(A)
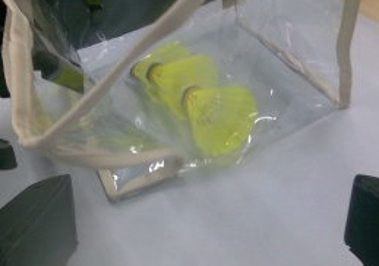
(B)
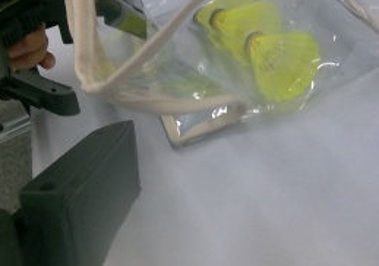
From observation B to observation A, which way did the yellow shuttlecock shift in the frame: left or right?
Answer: Left.
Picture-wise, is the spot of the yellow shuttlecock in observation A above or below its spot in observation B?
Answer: Below.
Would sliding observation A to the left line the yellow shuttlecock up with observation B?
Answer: No.
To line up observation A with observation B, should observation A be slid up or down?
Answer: Up.
